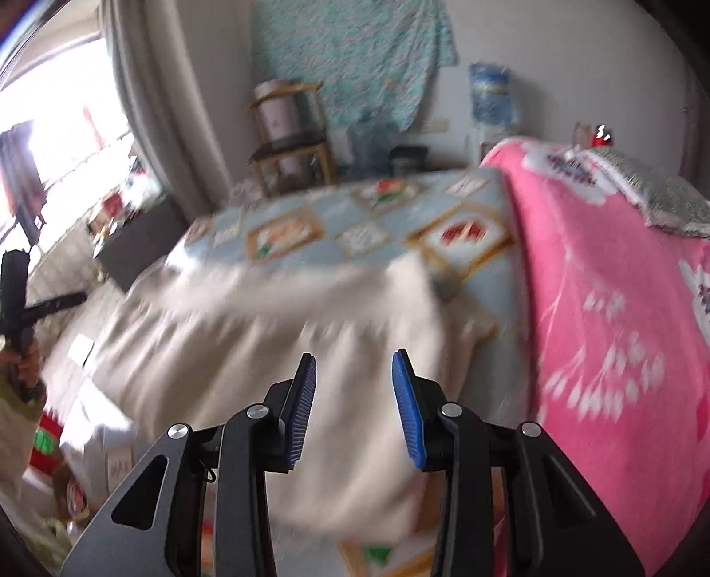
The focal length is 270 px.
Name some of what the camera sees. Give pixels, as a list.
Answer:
- pink flowered blanket (613, 311)

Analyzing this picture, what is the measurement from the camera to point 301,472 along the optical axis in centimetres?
15.8

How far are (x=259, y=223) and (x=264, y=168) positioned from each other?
4.599ft

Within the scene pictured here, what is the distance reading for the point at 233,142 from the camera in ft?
4.760

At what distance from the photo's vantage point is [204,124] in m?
1.247

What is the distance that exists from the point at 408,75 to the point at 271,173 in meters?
1.123

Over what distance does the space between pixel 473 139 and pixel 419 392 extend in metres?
1.814

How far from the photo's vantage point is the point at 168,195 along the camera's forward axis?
4.149ft

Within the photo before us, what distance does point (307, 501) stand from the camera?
0.141 metres

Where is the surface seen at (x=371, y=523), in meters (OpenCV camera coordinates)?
(0.012, 0.144, 0.125)

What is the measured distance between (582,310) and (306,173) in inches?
74.85

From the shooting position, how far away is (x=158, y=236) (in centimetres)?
125.7

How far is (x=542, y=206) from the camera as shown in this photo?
1.056 feet

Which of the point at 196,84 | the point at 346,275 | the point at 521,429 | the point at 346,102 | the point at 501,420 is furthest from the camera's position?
the point at 346,102

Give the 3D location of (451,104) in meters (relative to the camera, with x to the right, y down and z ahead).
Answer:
(0.635, -1.212, 1.351)

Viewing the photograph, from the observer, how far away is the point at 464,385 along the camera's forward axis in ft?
0.634

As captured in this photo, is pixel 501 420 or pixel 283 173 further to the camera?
pixel 283 173
